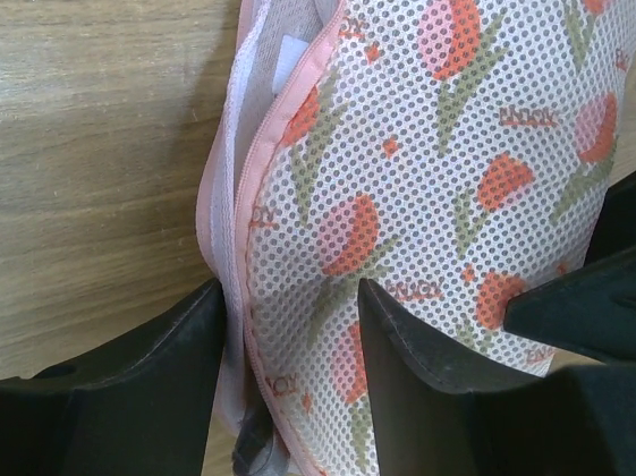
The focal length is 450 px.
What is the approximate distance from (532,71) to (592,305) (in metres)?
0.082

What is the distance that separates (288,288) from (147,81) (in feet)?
0.292

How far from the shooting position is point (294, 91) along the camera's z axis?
5.63 inches

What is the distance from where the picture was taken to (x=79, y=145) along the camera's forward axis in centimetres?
15.1

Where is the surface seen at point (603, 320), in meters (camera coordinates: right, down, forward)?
(0.095, 0.027, 0.149)

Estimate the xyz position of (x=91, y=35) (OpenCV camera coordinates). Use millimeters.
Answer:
(-76, -68, 145)

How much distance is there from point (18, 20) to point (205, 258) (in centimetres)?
9.5

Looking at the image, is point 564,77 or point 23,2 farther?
point 564,77

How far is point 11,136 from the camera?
141mm

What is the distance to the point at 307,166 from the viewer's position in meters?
0.145

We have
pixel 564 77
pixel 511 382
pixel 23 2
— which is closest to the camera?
pixel 511 382

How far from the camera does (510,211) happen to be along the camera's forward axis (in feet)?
0.529

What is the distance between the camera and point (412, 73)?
5.87 inches

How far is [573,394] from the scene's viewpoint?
0.034m

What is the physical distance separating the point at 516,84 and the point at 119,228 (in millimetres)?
151

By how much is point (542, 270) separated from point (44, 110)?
18.5cm

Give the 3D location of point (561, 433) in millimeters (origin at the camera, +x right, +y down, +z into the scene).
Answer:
(20, 16, 36)

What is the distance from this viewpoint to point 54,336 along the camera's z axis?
16.0 cm

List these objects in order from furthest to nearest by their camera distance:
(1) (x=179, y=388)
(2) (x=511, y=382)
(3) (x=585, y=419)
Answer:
1. (1) (x=179, y=388)
2. (2) (x=511, y=382)
3. (3) (x=585, y=419)

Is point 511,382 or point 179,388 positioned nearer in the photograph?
point 511,382

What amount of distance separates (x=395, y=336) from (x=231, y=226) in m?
0.066

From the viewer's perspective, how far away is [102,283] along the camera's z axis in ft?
0.537

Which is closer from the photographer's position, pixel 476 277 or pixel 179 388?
pixel 179 388
